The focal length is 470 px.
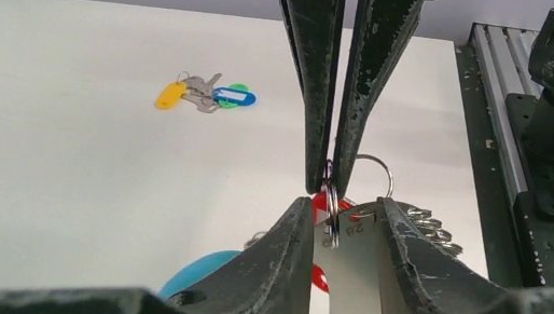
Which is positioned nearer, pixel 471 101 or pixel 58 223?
pixel 58 223

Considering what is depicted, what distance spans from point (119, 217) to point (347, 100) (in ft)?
1.028

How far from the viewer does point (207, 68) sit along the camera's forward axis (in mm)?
589

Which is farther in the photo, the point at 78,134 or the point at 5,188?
the point at 78,134

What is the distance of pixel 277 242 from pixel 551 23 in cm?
37.3

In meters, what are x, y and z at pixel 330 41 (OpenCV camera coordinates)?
(0.015, -0.031, 0.124)

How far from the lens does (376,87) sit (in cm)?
13.0

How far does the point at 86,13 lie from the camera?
2.339 feet

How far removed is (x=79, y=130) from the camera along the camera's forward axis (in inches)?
19.57

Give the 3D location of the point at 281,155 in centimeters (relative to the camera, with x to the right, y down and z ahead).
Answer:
(0.7, -0.1, 45.6)

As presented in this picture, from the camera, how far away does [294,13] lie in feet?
0.400

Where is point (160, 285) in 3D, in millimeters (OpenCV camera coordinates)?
(-81, 92, 349)

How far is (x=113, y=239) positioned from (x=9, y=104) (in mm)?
245

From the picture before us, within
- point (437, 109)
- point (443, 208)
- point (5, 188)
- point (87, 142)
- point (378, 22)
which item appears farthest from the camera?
point (437, 109)

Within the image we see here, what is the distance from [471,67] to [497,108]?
0.432ft

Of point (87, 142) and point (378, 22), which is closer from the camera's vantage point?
point (378, 22)

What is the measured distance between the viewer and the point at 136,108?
0.525 m

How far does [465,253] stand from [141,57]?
45.4 cm

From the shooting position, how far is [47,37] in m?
0.653

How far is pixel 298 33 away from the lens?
0.408 feet

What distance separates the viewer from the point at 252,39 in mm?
650

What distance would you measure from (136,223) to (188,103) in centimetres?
17.6

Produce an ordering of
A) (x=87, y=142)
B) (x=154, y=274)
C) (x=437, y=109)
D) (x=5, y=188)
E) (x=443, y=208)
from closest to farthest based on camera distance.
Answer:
(x=154, y=274), (x=443, y=208), (x=5, y=188), (x=87, y=142), (x=437, y=109)
